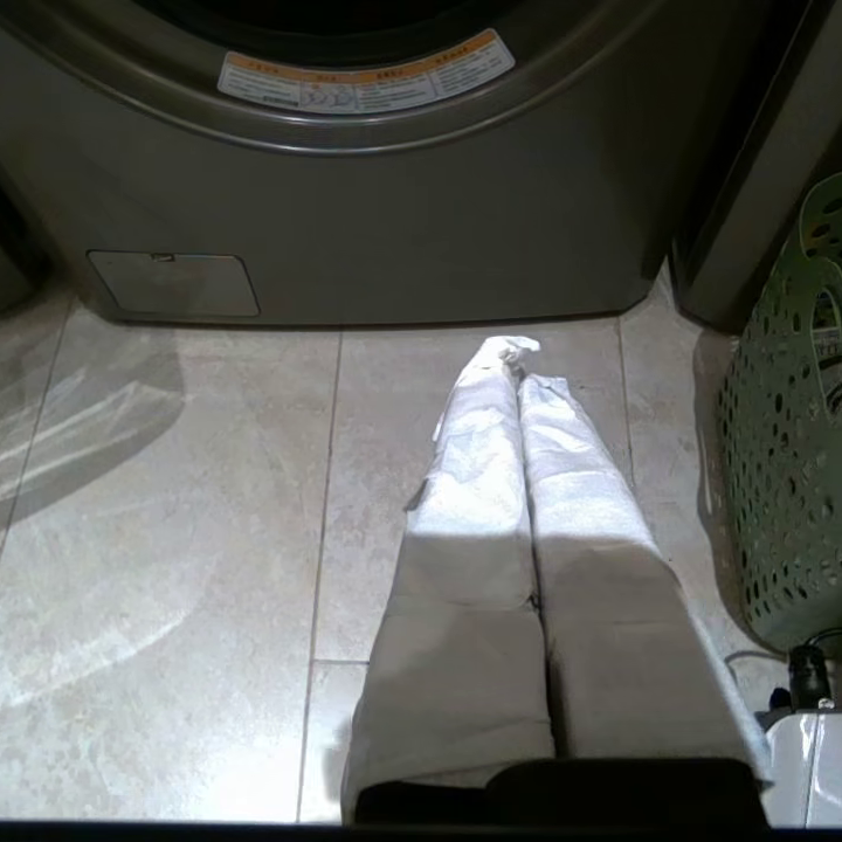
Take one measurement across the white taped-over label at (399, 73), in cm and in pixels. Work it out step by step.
True span ~ 24.2 cm
Opposite edges: (220, 90), (514, 63)
Span in pixels = sqrt((514 - 220)**2 + (90 - 63)**2) = 295 px
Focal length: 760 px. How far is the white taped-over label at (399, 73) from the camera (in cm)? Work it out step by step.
Depth = focal length * true span / span in pixels = 760 * 24.2 / 295 = 62.3 cm
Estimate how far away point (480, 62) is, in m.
0.609
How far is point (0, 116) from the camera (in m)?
0.604
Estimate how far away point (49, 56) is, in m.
0.557
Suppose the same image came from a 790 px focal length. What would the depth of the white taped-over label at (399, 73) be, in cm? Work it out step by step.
Depth = focal length * true span / span in pixels = 790 * 24.2 / 295 = 64.8 cm
